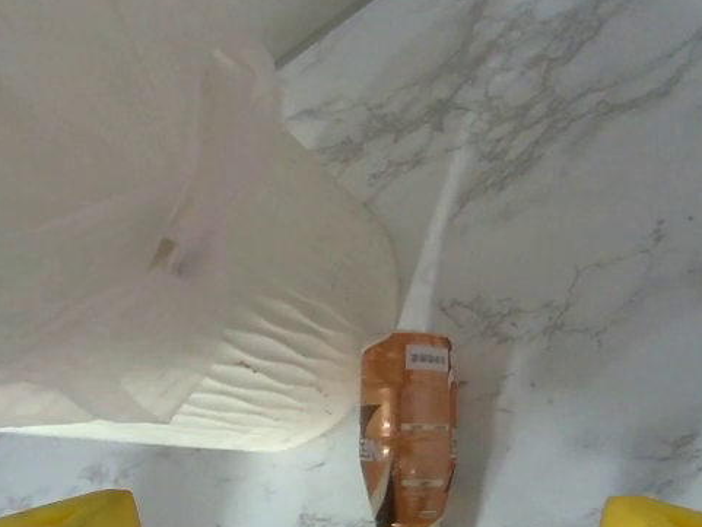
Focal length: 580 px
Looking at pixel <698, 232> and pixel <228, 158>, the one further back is pixel <698, 232>.
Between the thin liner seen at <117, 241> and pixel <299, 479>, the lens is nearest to the thin liner seen at <117, 241>.
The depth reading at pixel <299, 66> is 596 mm.
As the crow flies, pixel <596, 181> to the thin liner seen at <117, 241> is 296 mm.
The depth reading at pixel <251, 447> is 393 mm.
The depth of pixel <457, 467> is 346 mm.
